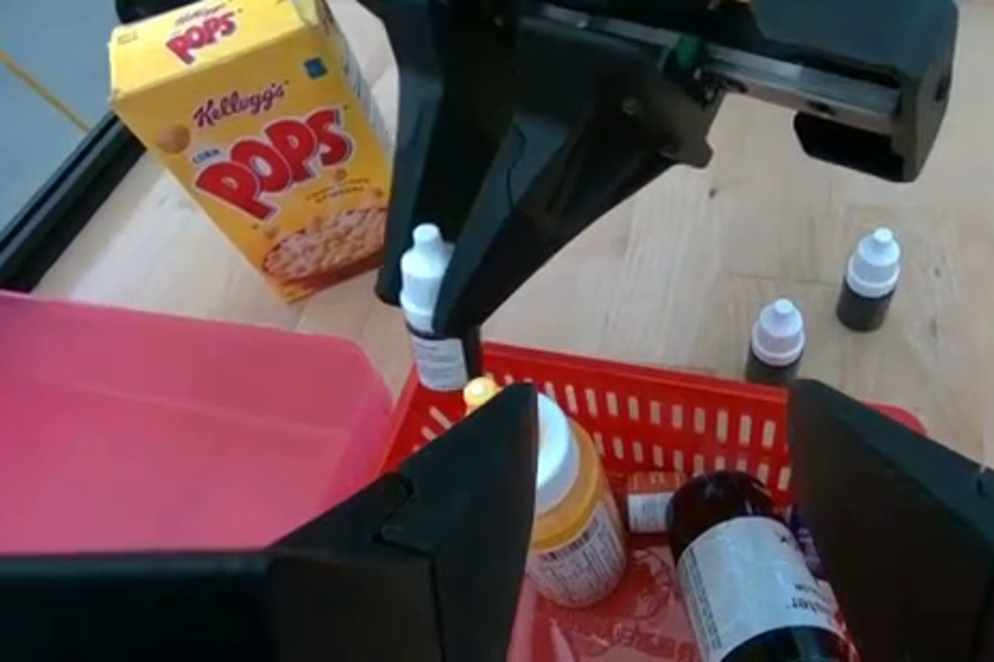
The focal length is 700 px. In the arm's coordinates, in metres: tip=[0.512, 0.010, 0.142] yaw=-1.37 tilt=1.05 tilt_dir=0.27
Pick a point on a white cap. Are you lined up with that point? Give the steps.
White cap: pixel (555, 446)
Spot straight below the gripper: (679, 594)
Gap right in the image ≈ -0.024 m
Gap up in the image ≈ 0.016 m
Image right, in the arm's axes = (cos(yaw), sin(yaw)) = (cos(-1.37), sin(-1.37)) = (0.199, -0.980)
Image up, in the arm's axes = (-sin(yaw), cos(yaw)) = (0.980, 0.199)
Move = gap right × image right + gap up × image up = -0.024 × (0.199, -0.980) + 0.016 × (0.980, 0.199) = (0.011, 0.027) m
Goal = tip + move = (0.512, 0.010) + (0.011, 0.027) = (0.523, 0.037) m
Distance to move = √(0.011² + 0.027²) = 0.029 m
Lined up (within 0.02 m)? 0.029 ≥ 0.02, so no
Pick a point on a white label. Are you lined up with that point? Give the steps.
White label: pixel (750, 577)
Spot straight below the gripper: (679, 594)
Gap right in the image ≈ 0.018 m
Gap up in the image ≈ 0.000 m
Image right, in the arm's axes = (cos(yaw), sin(yaw)) = (cos(-1.37), sin(-1.37)) = (0.199, -0.980)
Image up, in the arm's axes = (-sin(yaw), cos(yaw)) = (0.980, 0.199)
Move = gap right × image right + gap up × image up = 0.018 × (0.199, -0.980) + 0.000 × (0.980, 0.199) = (0.004, -0.018) m
Goal = tip + move = (0.512, 0.010) + (0.004, -0.018) = (0.516, -0.008) m
Distance to move = √(0.004² + (-0.018)²) = 0.018 m
Lined up (within 0.02 m)? 0.018 < 0.02, so yes
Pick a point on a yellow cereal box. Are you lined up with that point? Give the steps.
Yellow cereal box: pixel (268, 127)
Spot straight below the gripper: (679, 594)
Gap right in the image ≈ -0.134 m
Gap up in the image ≈ 0.149 m
Image right, in the arm's axes = (cos(yaw), sin(yaw)) = (cos(-1.37), sin(-1.37)) = (0.199, -0.980)
Image up, in the arm's axes = (-sin(yaw), cos(yaw)) = (0.980, 0.199)
Move = gap right × image right + gap up × image up = -0.134 × (0.199, -0.980) + 0.149 × (0.980, 0.199) = (0.119, 0.161) m
Goal = tip + move = (0.512, 0.010) + (0.119, 0.161) = (0.631, 0.171) m
Distance to move = √(0.119² + 0.161²) = 0.200 m
Lined up (within 0.02 m)? 0.200 ≥ 0.02, so no
